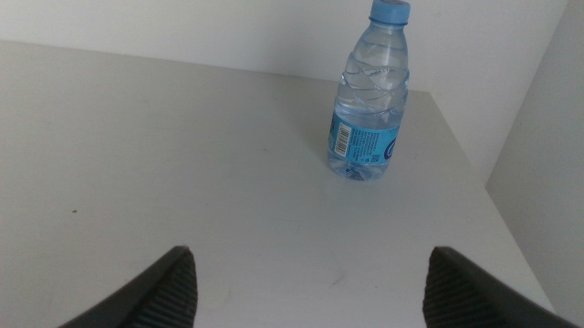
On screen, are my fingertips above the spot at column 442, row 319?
yes
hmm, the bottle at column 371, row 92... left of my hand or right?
right
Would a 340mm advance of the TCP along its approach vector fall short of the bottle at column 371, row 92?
no
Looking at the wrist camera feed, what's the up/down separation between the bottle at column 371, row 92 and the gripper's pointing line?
3mm up
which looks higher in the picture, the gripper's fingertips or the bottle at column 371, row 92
the bottle at column 371, row 92
